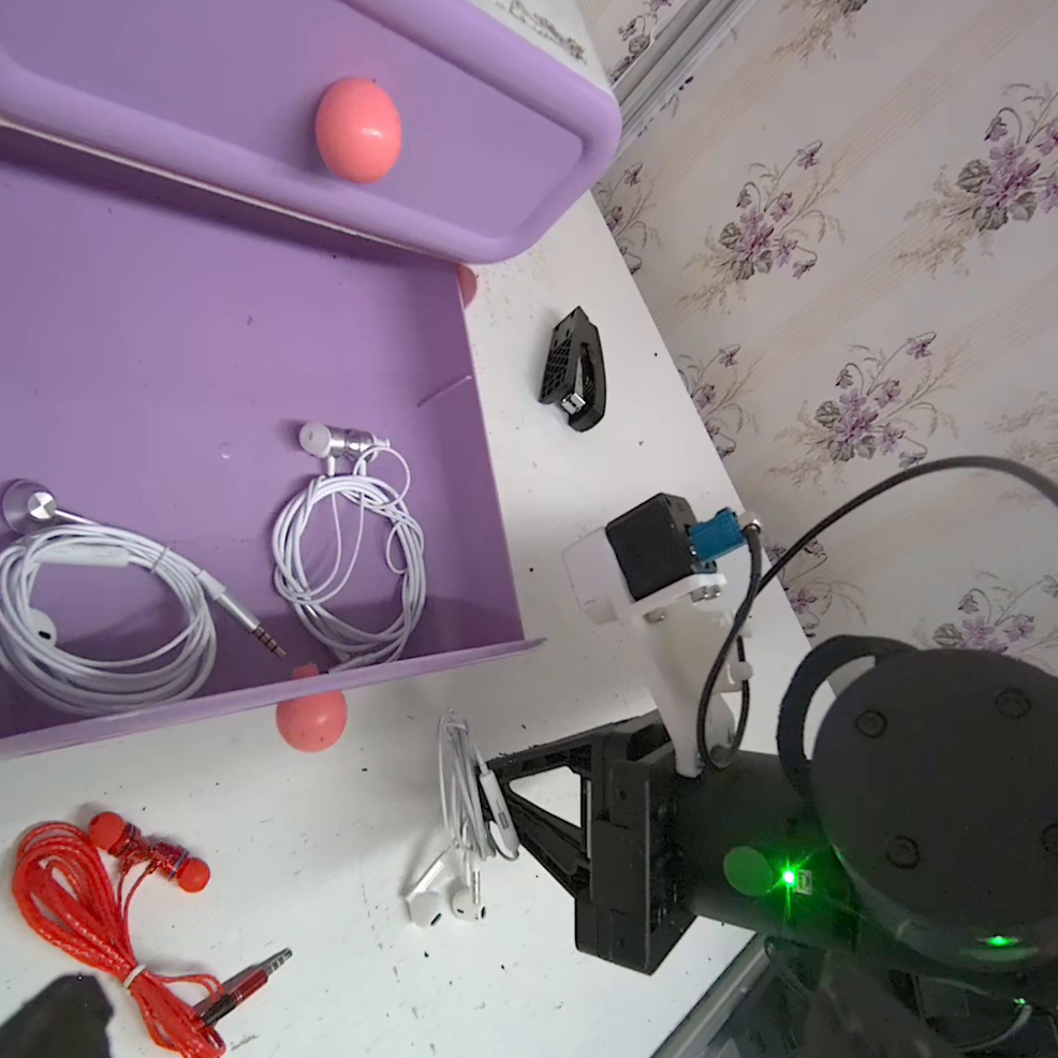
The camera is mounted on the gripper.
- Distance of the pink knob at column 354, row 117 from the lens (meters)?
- 0.193 m.
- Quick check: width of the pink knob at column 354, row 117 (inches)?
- Roughly 0.9 in.
